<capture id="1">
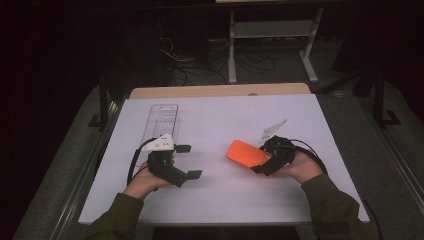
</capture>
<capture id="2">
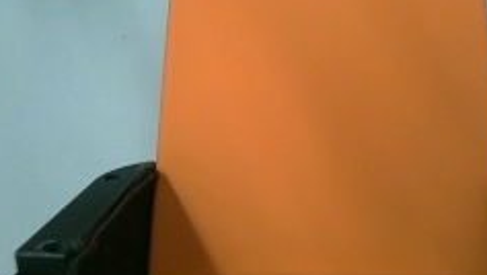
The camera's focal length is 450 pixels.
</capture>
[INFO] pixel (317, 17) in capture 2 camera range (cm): 9.3
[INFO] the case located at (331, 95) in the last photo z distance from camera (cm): 8.8
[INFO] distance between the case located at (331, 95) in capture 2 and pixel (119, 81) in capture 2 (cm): 11.2
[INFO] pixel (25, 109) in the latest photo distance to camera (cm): 18.0
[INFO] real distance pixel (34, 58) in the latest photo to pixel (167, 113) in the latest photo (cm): 12.3
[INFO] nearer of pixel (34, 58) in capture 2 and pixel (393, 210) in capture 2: pixel (393, 210) in capture 2
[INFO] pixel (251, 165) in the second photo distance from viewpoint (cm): 8.5
